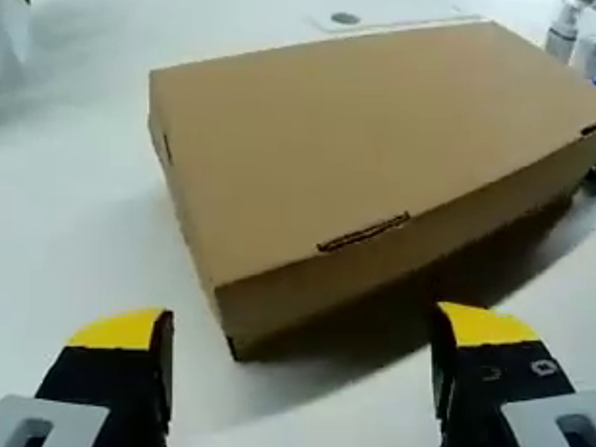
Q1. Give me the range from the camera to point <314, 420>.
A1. approximately 7.6 in

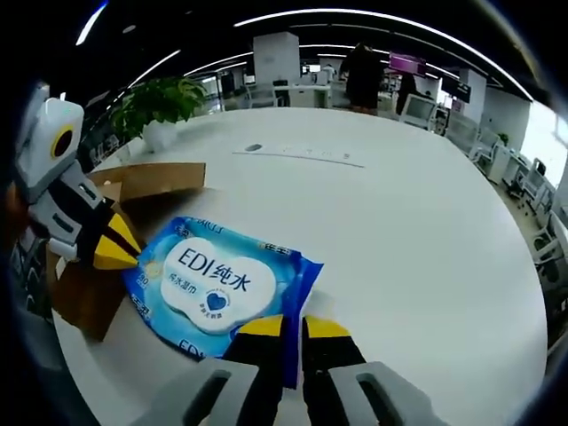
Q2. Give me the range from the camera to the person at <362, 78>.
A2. approximately 68.8 in

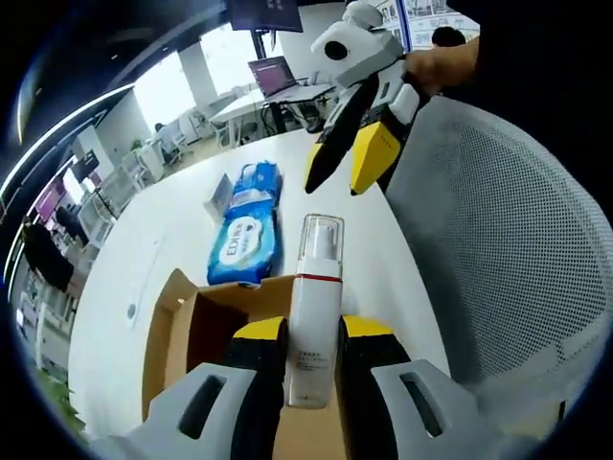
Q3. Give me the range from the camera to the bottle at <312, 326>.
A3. approximately 3.9 in

